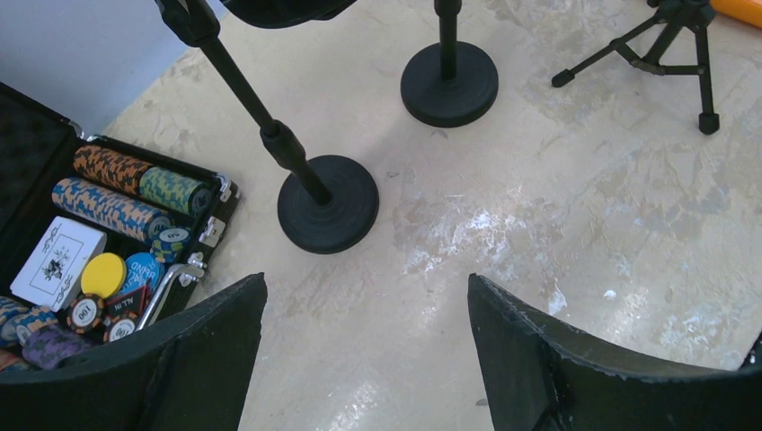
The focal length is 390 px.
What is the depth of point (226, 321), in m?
0.11
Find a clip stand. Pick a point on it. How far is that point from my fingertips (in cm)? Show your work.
Where the fingertips would meet: pixel (366, 282), depth ≈ 14.8 cm
Clip stand: pixel (451, 71), depth ≈ 41.4 cm
Forward = object depth - fingertip depth = 41.4 - 14.8 = 26.6 cm
Right of the fingertips ≈ 7.7 cm
Down from the fingertips ≈ -18.3 cm
Straight-line distance = sqrt(forward^2 + right^2 + down^2) = sqrt(26.6^2 + 7.7^2 + (-18.3)^2) = 33.2 cm
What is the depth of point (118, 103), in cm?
51.7
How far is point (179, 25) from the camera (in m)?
0.17
